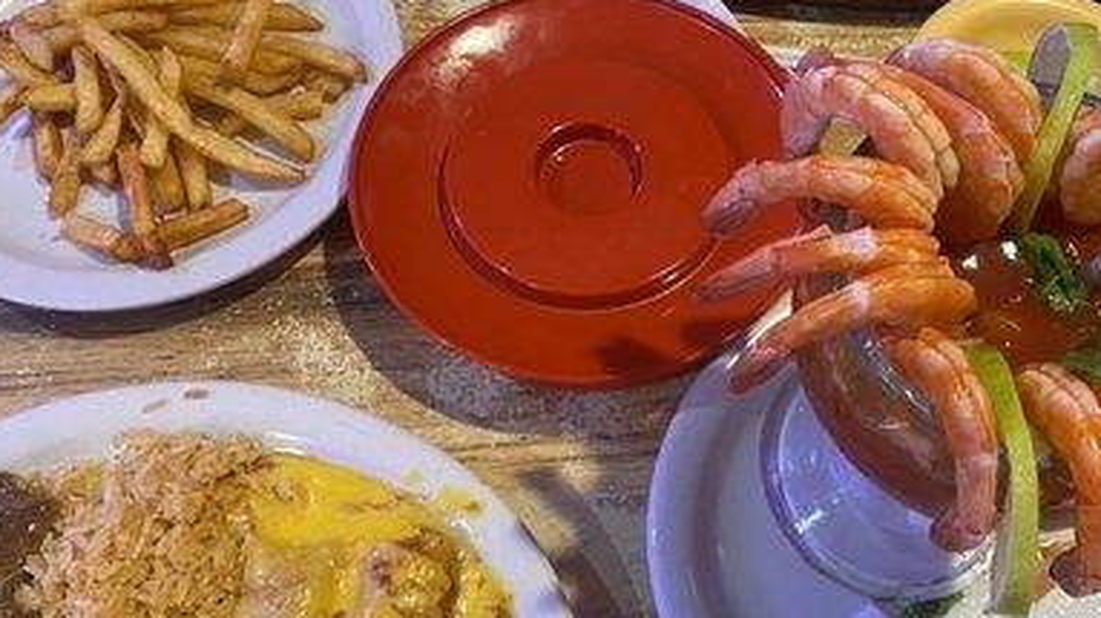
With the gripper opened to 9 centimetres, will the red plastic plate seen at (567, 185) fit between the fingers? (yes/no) no
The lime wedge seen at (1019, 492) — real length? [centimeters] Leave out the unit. 7.6
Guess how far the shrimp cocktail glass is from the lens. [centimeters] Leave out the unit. 67.9
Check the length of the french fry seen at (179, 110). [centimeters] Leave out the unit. 10.0
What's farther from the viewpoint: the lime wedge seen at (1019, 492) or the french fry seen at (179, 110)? french fry
